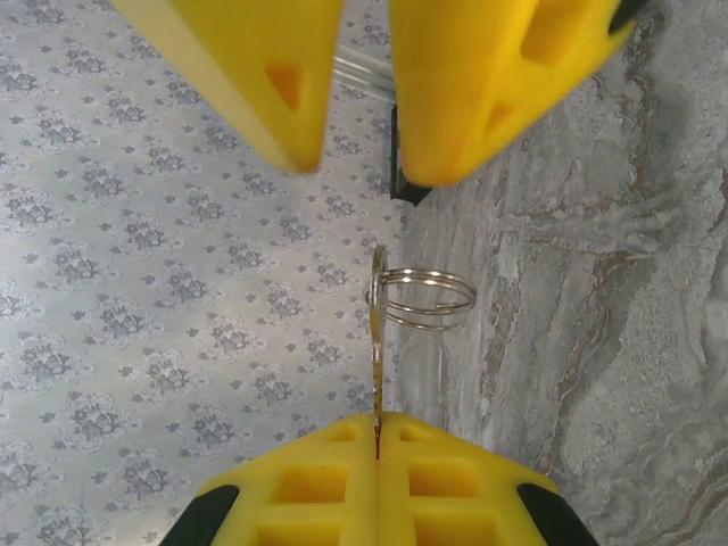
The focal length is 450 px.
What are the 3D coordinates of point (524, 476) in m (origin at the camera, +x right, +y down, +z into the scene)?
(0.023, 0.030, 0.065)

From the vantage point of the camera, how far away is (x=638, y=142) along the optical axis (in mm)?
332

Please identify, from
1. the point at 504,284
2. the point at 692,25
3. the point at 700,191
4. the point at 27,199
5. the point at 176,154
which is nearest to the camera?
the point at 700,191

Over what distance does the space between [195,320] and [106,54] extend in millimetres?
408

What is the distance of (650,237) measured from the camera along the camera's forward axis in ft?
1.008

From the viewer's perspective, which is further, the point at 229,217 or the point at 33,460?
the point at 229,217

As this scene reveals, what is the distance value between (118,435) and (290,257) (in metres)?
0.307

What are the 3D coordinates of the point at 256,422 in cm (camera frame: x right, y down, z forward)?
(-14.5, 19.1, 56.9)

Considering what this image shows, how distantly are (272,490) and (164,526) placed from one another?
0.551 m

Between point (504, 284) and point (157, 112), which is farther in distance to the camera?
point (157, 112)

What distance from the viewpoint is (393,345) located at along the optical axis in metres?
0.654

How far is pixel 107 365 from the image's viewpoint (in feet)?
1.723

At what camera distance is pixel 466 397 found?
46.3cm

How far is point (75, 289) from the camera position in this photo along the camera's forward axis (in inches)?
21.08

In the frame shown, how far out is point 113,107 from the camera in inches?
24.18

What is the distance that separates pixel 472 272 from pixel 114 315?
43.4 centimetres

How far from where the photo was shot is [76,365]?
514mm

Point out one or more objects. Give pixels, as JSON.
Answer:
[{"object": "key", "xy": [375, 354]}, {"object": "wire ring", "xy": [423, 298]}]
